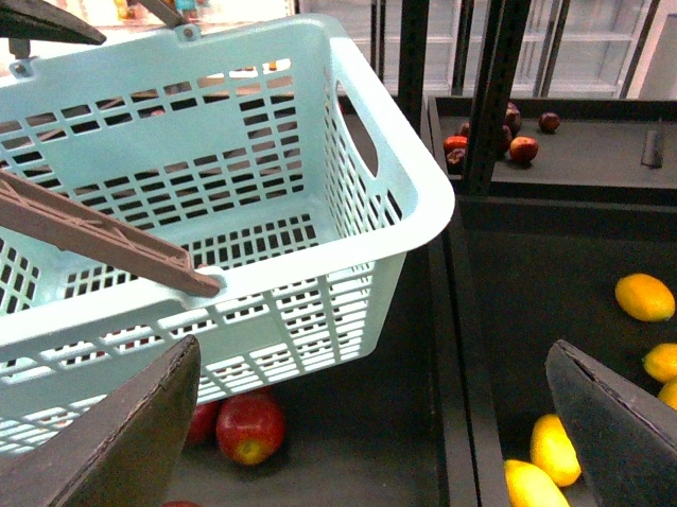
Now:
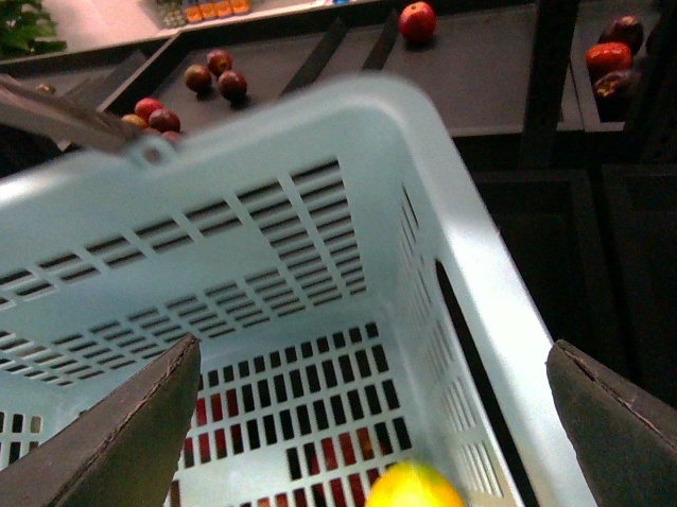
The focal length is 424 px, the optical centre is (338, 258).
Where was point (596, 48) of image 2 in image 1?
[451, 138]
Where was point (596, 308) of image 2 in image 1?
[438, 267]
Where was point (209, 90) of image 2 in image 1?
hidden
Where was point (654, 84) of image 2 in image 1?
[474, 142]
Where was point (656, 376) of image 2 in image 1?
[469, 297]
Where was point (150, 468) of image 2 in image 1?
on the gripper
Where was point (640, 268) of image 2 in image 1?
[466, 246]
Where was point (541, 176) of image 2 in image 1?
hidden
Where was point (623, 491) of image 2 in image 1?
on the gripper
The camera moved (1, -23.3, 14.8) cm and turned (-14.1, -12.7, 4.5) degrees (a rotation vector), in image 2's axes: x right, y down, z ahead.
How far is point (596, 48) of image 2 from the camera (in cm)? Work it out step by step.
In image 1: (451, 138)
Lens distortion: small
Corrected for the turn = (451, 138) rotated by (14.1, 12.7, -4.5) degrees = (564, -20)
Parallax in y = -20 - 48 = -68 px
Pixels from centre = -20 - 258 = -278 px
Depth = (focal length × move down - pixels from centre × move ahead) / parallax = (424 × (-23.3) - (-278) × 14.8) / (-68) = (-9879.2 - (-4114.4)) / (-68) = -5764.8 / (-68) = 84.8 cm
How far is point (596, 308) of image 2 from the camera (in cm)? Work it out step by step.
In image 1: (438, 267)
Lens distortion: small
Corrected for the turn = (438, 267) rotated by (14.1, 12.7, -4.5) degrees = (546, 144)
Parallax in y = 144 - 308 = -164 px
Pixels from centre = 144 - 258 = -114 px
Depth = (focal length × move down - pixels from centre × move ahead) / parallax = (424 × (-23.3) - (-114) × 14.8) / (-164) = (-9879.2 - (-1687.2)) / (-164) = -8192 / (-164) = 50.0 cm
